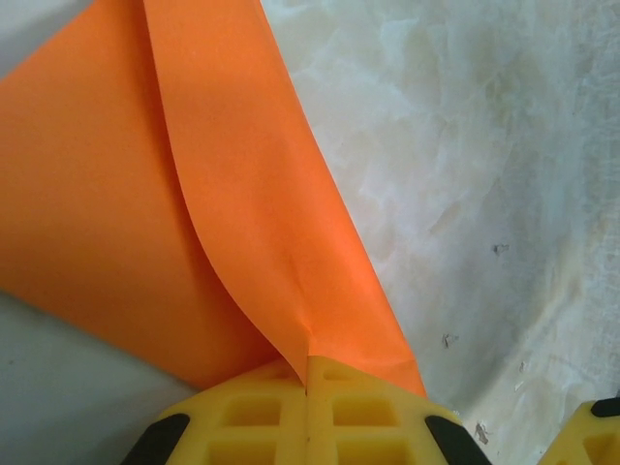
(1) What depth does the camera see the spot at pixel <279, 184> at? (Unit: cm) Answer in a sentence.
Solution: From the viewpoint of this photo, the spot at pixel <279, 184> is 8.5 centimeters away.
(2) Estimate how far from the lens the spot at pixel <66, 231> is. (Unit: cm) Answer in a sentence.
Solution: The spot at pixel <66, 231> is at a depth of 6.3 centimeters.
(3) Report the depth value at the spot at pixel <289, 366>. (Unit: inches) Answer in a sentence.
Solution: From where the picture was taken, the spot at pixel <289, 366> is about 3.3 inches away.
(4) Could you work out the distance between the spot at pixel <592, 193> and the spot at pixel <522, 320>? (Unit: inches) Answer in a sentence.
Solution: The spot at pixel <592, 193> and the spot at pixel <522, 320> sit about 5.3 inches from each other.
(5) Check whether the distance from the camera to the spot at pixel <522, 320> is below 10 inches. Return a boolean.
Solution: true
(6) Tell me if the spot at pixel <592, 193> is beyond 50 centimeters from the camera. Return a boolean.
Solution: false
